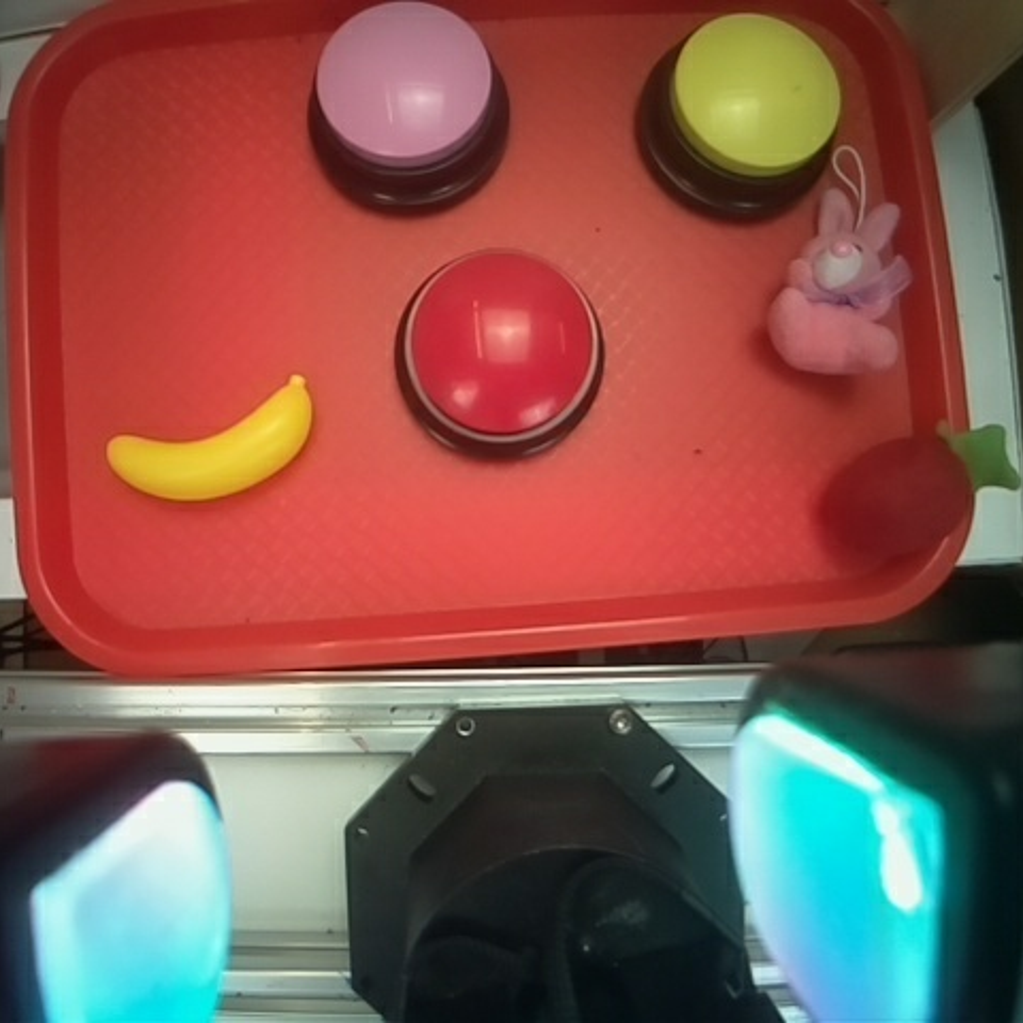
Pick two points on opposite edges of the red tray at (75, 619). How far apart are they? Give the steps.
Actual size ≈ 40.8 cm
Edge pixels: (10, 343), (953, 315)
Size in the image = √((953 − 10)² + (343 − 315)²) = 943 px
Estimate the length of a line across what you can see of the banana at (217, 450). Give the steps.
Actual size ≈ 8.2 cm
Edge pixels: (126, 482), (311, 419)
Size in the image = √((311 − 126)² + (482 − 419)²) = 195 px
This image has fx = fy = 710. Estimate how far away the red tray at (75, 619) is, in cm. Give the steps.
Depth = focal length × actual size / size in the image = 710 × 40.8 / 943 = 30.7 cm
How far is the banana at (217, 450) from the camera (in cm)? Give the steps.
Depth = focal length × actual size / size in the image = 710 × 8.2 / 195 = 29.9 cm
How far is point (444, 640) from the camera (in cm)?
28.7
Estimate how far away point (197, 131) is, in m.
0.301
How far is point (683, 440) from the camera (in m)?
0.301
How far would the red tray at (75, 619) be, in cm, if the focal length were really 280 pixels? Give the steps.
Depth = focal length × actual size / size in the image = 280 × 40.8 / 943 = 12.1 cm
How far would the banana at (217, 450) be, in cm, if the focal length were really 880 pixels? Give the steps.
Depth = focal length × actual size / size in the image = 880 × 8.2 / 195 = 37.0 cm
